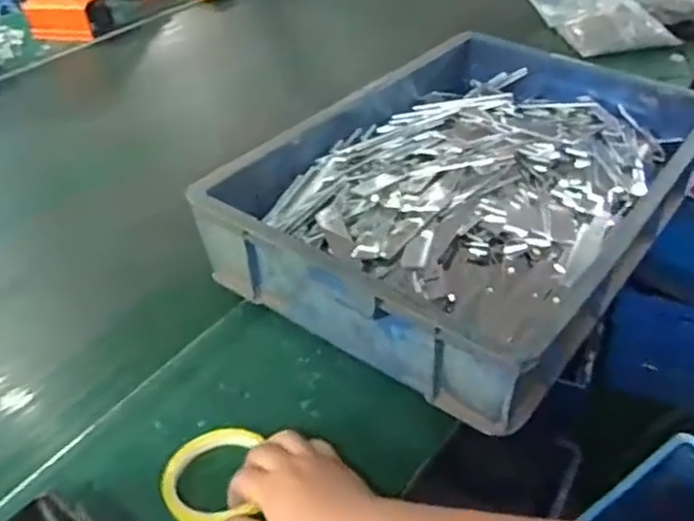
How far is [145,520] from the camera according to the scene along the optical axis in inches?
24.15

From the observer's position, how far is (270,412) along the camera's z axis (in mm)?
696

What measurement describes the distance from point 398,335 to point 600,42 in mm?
1087

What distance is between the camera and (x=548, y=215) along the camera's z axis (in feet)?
2.590

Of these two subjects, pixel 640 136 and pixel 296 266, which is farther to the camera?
pixel 640 136

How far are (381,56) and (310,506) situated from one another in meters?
2.212

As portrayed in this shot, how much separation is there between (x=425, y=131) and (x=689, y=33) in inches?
37.49

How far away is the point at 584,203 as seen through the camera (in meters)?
0.786

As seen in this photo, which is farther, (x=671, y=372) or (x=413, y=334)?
(x=671, y=372)

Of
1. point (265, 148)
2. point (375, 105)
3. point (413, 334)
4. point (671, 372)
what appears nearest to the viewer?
point (413, 334)

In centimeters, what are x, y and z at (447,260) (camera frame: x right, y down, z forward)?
(11.7, -0.1, 78.8)

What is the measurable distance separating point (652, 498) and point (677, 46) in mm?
846

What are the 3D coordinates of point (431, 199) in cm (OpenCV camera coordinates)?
(10.1, -7.2, 80.8)

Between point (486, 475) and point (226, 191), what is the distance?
0.749 m

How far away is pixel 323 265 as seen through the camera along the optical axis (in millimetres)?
662

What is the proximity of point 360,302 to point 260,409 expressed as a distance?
153 mm

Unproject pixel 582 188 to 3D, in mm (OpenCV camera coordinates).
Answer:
(281, -86, 800)

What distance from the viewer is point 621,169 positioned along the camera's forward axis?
2.833 ft

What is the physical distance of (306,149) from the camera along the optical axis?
87.4 centimetres

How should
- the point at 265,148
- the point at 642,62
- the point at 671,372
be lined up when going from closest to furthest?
the point at 265,148
the point at 642,62
the point at 671,372

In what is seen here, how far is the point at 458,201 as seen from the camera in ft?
2.653

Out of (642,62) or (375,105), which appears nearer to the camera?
(375,105)

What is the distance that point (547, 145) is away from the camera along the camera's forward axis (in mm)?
879
